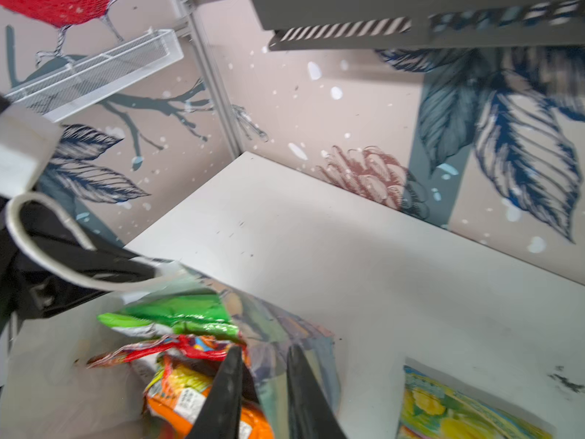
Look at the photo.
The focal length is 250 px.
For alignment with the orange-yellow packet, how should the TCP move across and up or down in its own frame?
Approximately 0.075 meters to the left and 0.135 meters down.

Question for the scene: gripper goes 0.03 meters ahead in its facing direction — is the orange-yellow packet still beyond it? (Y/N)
Y

